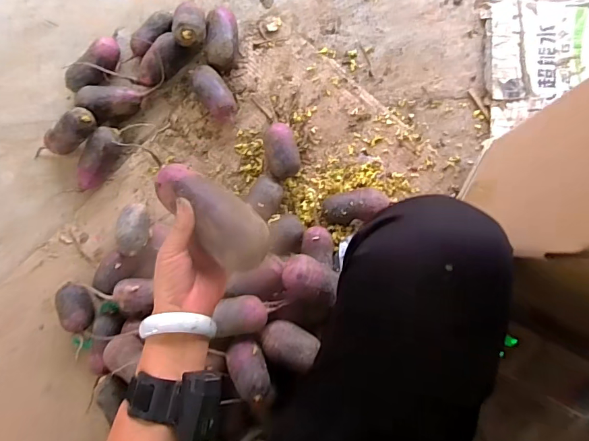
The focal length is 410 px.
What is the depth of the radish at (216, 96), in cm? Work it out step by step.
Opposite edges: (195, 67), (231, 118)
True span ≈ 11.8 cm
Span in the image = √((231 - 195)² + (118 - 67)²) = 62 px
Distance = focal length × true span / span in the image = 410 × 11.8 / 62 = 78.0 cm
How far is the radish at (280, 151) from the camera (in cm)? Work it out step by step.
Opposite edges: (273, 122), (284, 180)
True span ≈ 10.6 cm
Span in the image = √((284 - 273)² + (180 - 122)²) = 59 px
Distance = focal length × true span / span in the image = 410 × 10.6 / 59 = 73.7 cm
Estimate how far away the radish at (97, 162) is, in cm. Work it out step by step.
Opposite edges: (110, 127), (83, 191)
True span ≈ 13.8 cm
Span in the image = √((110 - 83)² + (191 - 127)²) = 69 px
Distance = focal length × true span / span in the image = 410 × 13.8 / 69 = 82.0 cm
